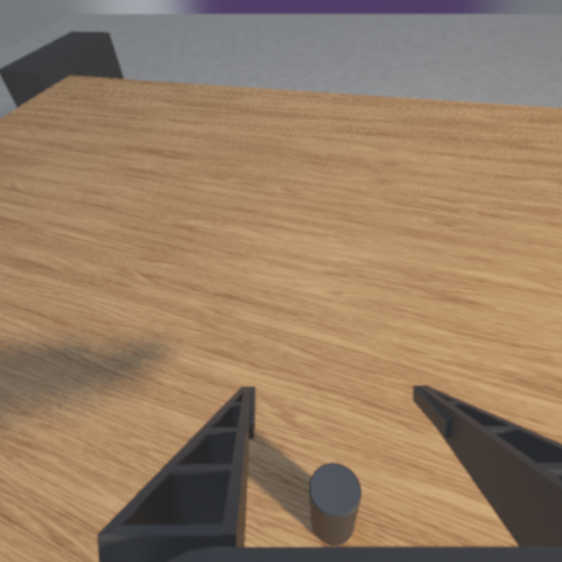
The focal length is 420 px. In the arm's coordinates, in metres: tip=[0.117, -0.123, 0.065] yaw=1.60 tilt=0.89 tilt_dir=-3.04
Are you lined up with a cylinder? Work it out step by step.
Cylinder: pixel (334, 502)
Going straight down, the gripper lands at: (329, 480)
Offset right in the image ≈ 0.002 m
Offset up in the image ≈ -0.012 m
Image right, in the arm's axes = (cos(yaw), sin(yaw)) = (cos(1.60), sin(1.60)) = (-0.029, 1.000)
Image up, in the arm's axes = (-sin(yaw), cos(yaw)) = (-1.000, -0.029)
Move = offset right × image right + offset up × image up = 0.002 × (-0.029, 1.000) + (-0.012) × (-1.000, -0.029) = (0.012, 0.002) m
Goal = tip + move = (0.117, -0.123) + (0.012, 0.002) = (0.129, -0.121) m
Distance to move = √(0.012² + 0.002²) = 0.012 m
Lined up (within 0.02 m)? 0.012 < 0.02, so yes
